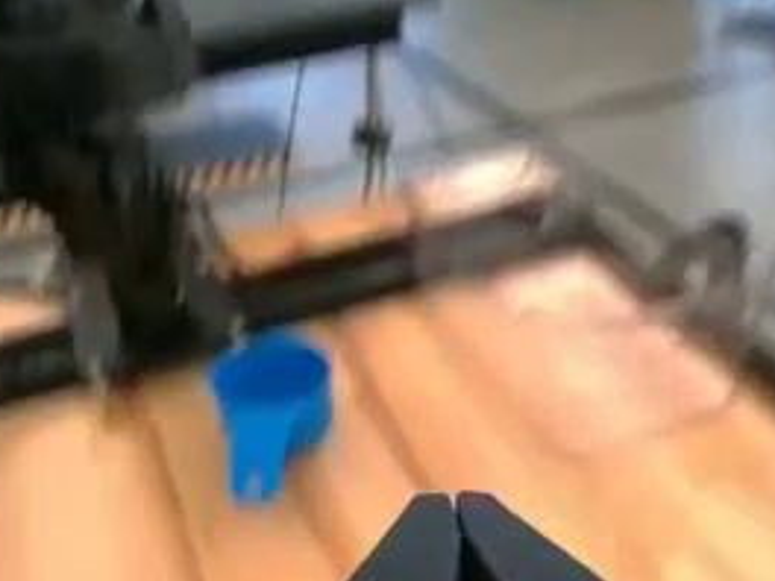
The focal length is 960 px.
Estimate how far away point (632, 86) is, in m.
3.337
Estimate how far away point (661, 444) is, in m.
0.606
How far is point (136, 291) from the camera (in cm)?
69.7
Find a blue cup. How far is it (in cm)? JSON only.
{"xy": [271, 379], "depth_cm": 63.9}
